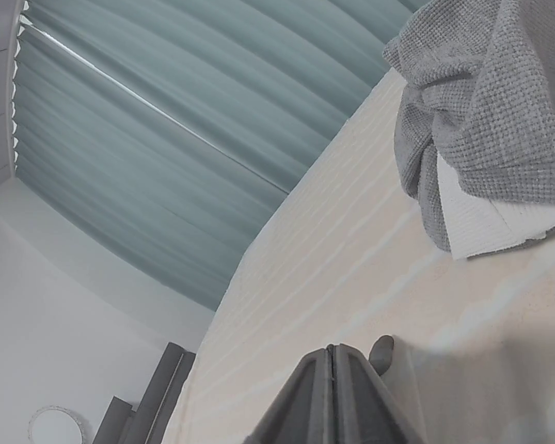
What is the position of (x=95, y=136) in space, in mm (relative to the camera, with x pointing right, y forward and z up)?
(-1347, 1745, 597)

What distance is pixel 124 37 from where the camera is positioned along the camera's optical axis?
129.3cm

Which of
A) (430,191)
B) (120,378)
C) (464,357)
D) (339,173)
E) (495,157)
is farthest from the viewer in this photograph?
(120,378)

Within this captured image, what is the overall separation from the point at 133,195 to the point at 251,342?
1.834m

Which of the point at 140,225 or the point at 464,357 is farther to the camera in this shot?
the point at 140,225

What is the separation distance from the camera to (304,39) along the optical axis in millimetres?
1146

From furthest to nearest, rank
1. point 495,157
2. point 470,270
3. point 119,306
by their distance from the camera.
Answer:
point 119,306 > point 470,270 > point 495,157

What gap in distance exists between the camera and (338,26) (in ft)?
3.508

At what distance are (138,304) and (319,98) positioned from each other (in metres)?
2.275

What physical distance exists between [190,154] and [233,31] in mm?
781

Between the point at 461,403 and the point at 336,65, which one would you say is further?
the point at 336,65

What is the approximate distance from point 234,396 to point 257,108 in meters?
1.339

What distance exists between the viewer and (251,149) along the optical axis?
155.6 cm

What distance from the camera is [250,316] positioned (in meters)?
0.683

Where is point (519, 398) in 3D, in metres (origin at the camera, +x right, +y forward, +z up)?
(0.115, 0.084, -0.091)

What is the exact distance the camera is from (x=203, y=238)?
6.783 feet

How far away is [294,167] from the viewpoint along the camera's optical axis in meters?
1.540

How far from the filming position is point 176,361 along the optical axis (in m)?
2.127

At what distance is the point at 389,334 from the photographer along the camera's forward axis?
0.202 metres

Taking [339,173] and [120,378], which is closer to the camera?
[339,173]

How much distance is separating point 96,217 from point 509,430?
2763 millimetres

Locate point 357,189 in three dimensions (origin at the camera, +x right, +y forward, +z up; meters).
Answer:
(0.145, 0.470, 0.059)

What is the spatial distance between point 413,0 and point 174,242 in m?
2.266
